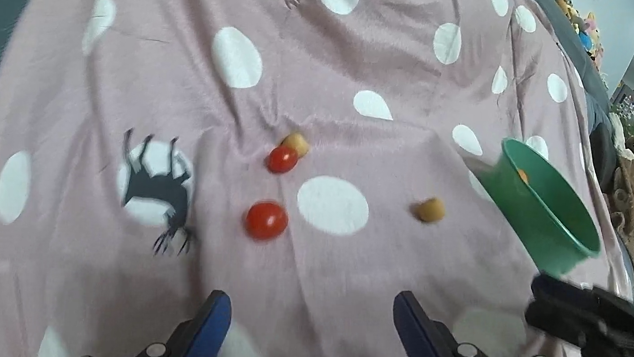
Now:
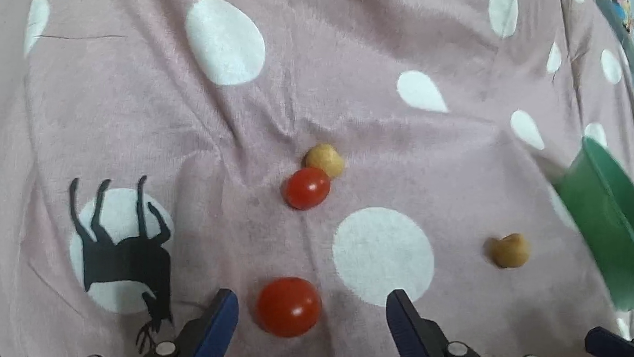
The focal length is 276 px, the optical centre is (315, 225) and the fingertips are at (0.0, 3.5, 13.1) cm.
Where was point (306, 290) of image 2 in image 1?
[277, 211]
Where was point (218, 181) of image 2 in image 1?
[225, 146]
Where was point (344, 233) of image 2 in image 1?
[305, 189]
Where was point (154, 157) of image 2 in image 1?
[184, 126]
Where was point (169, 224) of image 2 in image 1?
[190, 170]
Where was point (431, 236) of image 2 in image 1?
[367, 196]
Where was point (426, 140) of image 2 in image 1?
[370, 137]
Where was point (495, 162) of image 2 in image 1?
[424, 154]
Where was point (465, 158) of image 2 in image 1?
[400, 150]
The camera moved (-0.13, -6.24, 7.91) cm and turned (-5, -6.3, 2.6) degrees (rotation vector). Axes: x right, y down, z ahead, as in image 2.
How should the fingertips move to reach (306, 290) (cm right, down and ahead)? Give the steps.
Match in image 1: (277, 211)
Lens distortion: small
With the camera's turn undone = (277, 211) rotated by (5, 6.3, -2.6) degrees = (306, 188)
Parallax in y = 188 - 290 = -102 px
Pixels from centre = 188 - 225 = -37 px
Depth = (focal length · move down - pixels from centre · move ahead) / parallax = (276 · (-6.24) - (-37) · 7.91) / (-102) = (-1722.24 - (-292.67)) / (-102) = -1429.57 / (-102) = 14.0 cm
Right of the camera = (x - centre x) · depth / focal length = (306 - 315) · 14.0 / 276 = -0.5 cm
Down from the camera = (y - centre y) · depth / focal length = (290 - 225) · 14.0 / 276 = 3.3 cm
Offset = (right, down, depth) - fingertips = (-0.5, 3.3, 14.0) - (0.0, 3.5, 13.1) = (-0.5, -0.2, 0.9) cm
Would the fingertips close on that exact spot? maybe
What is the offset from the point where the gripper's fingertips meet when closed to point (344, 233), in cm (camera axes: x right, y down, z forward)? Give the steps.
Match in image 1: (305, 189)
Lens distortion: small
With the camera's turn undone = (305, 189) rotated by (5, 6.3, -2.6) degrees = (333, 164)
Parallax in y = 164 - 233 = -69 px
Pixels from centre = 164 - 225 = -61 px
Depth = (focal length · move down - pixels from centre · move ahead) / parallax = (276 · (-6.24) - (-61) · 7.91) / (-69) = (-1722.24 - (-482.51)) / (-69) = -1239.73 / (-69) = 18.0 cm
Right of the camera = (x - centre x) · depth / focal length = (344 - 315) · 18.0 / 276 = 1.9 cm
Down from the camera = (y - centre y) · depth / focal length = (233 - 225) · 18.0 / 276 = 0.5 cm
Offset = (right, down, depth) - fingertips = (1.9, 0.5, 18.0) - (0.0, 3.5, 13.1) = (1.9, -3.0, 4.9) cm
Would the fingertips close on that exact spot? no
